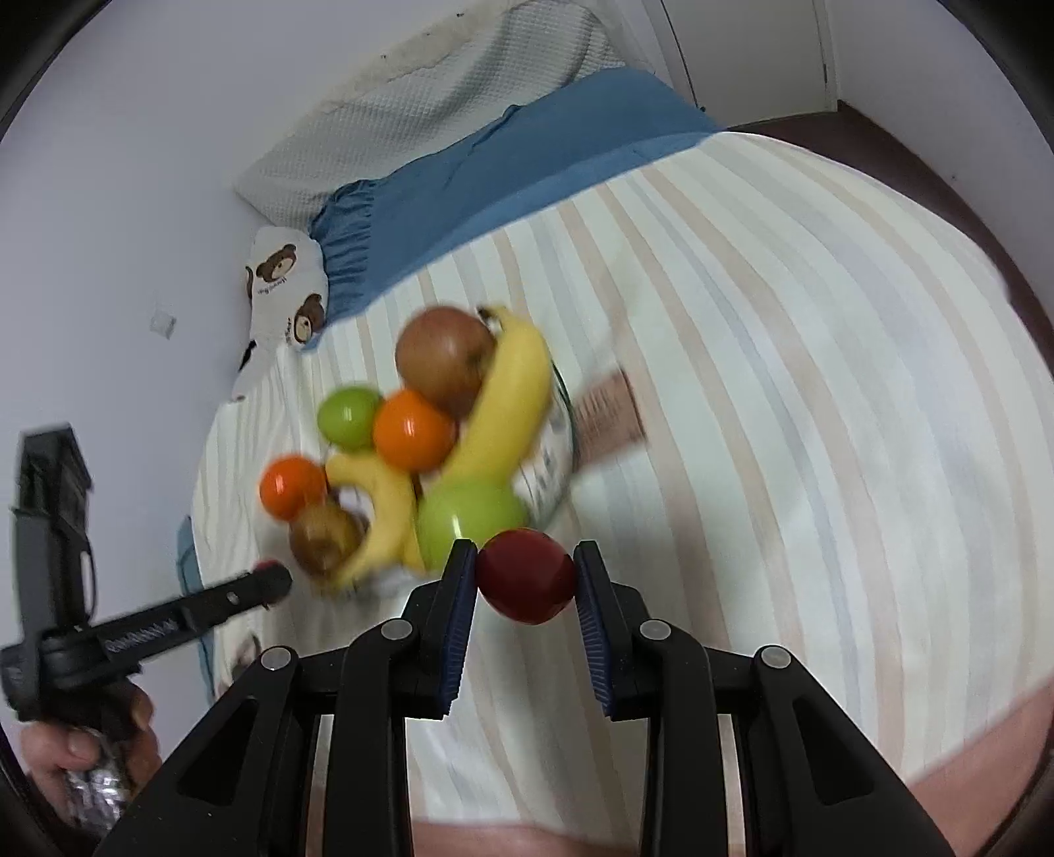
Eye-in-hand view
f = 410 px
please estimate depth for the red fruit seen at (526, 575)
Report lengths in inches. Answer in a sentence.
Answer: The red fruit seen at (526, 575) is at a depth of 4.6 in.
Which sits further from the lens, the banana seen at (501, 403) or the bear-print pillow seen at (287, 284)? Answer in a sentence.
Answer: Of the bear-print pillow seen at (287, 284) and the banana seen at (501, 403), the more remote from the camera is the bear-print pillow.
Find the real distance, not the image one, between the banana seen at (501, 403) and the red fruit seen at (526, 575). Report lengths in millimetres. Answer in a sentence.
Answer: In the real scene, the banana seen at (501, 403) and the red fruit seen at (526, 575) are separated by 117 mm, point to point.
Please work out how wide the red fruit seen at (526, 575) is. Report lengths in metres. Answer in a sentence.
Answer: In reality, the red fruit seen at (526, 575) is 0.031 m wide.
